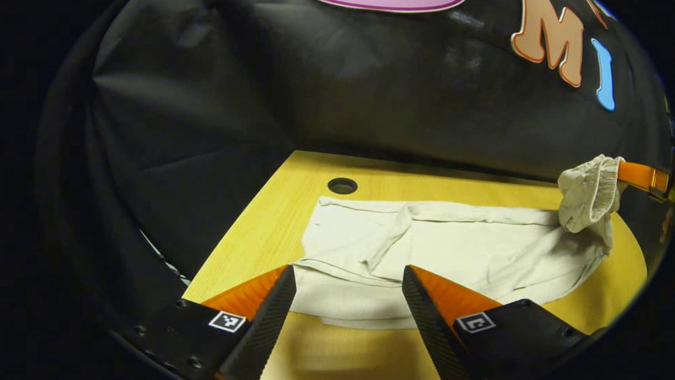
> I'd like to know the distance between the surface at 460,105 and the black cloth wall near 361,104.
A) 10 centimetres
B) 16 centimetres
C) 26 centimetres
B
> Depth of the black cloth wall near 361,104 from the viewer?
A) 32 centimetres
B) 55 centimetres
A
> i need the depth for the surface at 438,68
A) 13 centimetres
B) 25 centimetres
B
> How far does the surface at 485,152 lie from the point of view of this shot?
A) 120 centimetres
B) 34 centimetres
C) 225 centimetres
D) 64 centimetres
B
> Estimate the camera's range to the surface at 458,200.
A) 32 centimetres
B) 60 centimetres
A
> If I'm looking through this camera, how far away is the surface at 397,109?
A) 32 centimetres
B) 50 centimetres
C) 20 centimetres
A
